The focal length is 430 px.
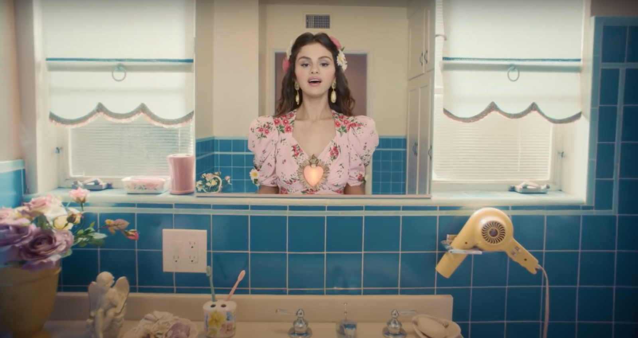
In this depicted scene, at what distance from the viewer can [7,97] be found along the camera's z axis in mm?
1152

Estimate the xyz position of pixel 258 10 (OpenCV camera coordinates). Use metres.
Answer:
(-0.16, -0.42, 1.13)

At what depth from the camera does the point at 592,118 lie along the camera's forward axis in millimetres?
1163

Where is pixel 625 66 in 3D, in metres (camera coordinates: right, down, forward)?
(0.83, -0.28, 1.15)

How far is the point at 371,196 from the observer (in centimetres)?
115

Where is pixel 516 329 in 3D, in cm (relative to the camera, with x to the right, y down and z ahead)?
(55, 45, 119)

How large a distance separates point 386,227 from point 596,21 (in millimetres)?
787

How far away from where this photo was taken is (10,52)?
116 cm

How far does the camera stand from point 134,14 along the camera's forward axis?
121cm

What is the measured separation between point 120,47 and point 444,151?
0.96 metres

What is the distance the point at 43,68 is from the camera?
3.95 ft

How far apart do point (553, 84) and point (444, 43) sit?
33cm

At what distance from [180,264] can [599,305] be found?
117cm

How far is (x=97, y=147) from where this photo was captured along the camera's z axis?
1.27m

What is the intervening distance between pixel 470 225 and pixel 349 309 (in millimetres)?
383

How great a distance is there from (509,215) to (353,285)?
1.52 ft

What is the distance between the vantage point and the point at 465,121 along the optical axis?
1.18m

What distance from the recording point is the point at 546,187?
1.22m
